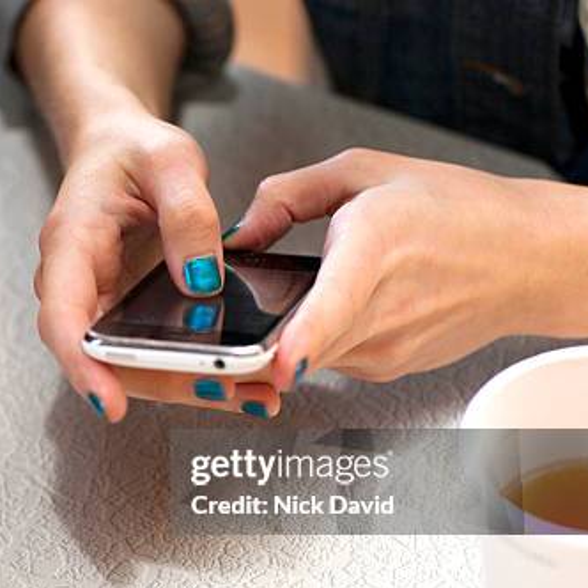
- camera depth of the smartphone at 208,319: 684 millimeters.
